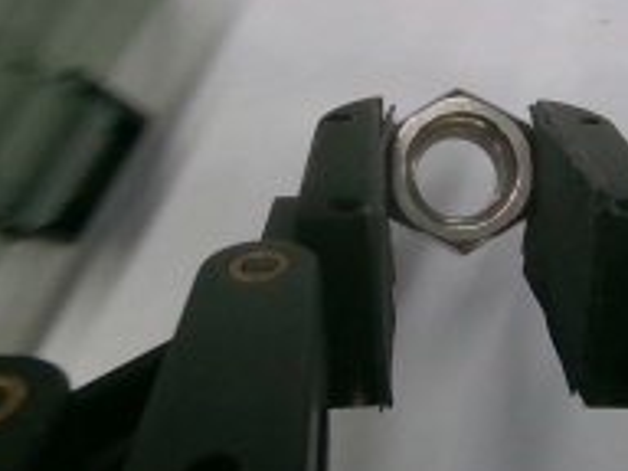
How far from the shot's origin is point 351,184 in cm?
8.7

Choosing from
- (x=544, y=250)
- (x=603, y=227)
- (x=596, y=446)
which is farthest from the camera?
(x=596, y=446)

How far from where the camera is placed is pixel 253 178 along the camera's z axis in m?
0.133

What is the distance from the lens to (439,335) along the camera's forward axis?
13.1cm

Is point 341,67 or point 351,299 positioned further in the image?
point 341,67

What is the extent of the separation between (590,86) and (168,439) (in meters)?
0.107

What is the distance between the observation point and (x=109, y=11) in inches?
4.61

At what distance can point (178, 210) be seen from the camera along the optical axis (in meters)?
0.134

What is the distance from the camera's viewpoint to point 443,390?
5.13 inches

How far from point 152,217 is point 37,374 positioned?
6.7cm

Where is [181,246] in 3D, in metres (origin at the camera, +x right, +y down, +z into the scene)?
(-0.023, 0.002, 0.134)

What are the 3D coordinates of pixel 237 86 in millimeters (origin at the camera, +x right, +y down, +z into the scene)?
(-14, -27, 134)

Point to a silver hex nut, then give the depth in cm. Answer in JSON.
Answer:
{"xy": [462, 168], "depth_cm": 13.0}

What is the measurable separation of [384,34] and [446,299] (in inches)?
2.02

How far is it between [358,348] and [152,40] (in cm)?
7.8

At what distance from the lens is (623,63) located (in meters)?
0.131

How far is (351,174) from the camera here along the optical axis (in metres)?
0.089
